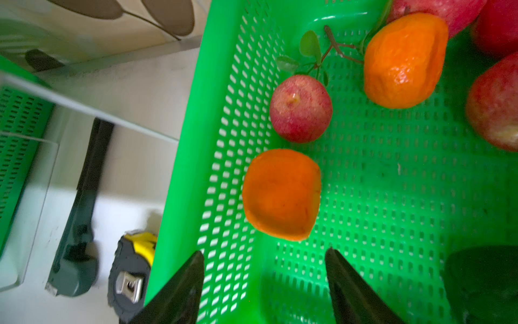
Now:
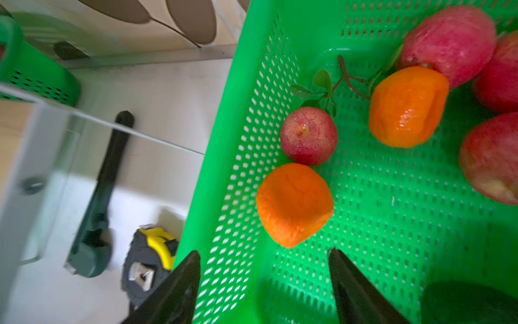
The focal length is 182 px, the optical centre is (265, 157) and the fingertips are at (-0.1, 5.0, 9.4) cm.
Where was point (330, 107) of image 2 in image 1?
[321, 77]
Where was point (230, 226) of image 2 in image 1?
[218, 224]
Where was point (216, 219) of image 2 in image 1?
[198, 217]
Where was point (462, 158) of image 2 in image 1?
[470, 109]
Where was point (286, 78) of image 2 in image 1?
[271, 50]
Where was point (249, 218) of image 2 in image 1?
[240, 214]
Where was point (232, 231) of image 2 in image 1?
[222, 230]
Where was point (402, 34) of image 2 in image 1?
out of view
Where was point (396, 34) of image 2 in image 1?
out of view
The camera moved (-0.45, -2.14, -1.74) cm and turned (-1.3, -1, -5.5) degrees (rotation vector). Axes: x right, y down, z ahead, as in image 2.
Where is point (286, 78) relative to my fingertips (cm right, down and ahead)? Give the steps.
Match in image 1: (271, 50)
Lens distortion: small
With the camera's turn undone = (271, 50) rotated by (1.3, 1, 5.5) degrees = (285, 45)
Shift in y = 45 - 78 = -33 px
Pixels from centre = 45 - 157 = -112 px
Depth = (focal length · move down - pixels from centre · move ahead) / shift = (182 · (-2.14) - (-112) · (-1.74)) / (-33) = (-389.48 - 194.88) / (-33) = -584.36 / (-33) = 17.7 cm
Right of the camera ≈ 2.1 cm
Down from the camera ≈ -7.2 cm
From the fingertips = (right, down, depth) - fingertips = (2.1, -7.2, 17.7) - (-0.1, 5.0, 9.4) = (2.2, -12.2, 8.3) cm
Between the fingers? no
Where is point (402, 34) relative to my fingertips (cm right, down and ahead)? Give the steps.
Match in image 1: out of view, so can't triangulate
Depth ≈ 17.7 cm
Right of the camera ≈ 13.3 cm
Down from the camera ≈ -11.3 cm
From the fingertips = (right, down, depth) - fingertips = (13.3, -11.3, 17.7) - (-0.1, 5.0, 9.4) = (13.4, -16.3, 8.3) cm
Between the fingers? no
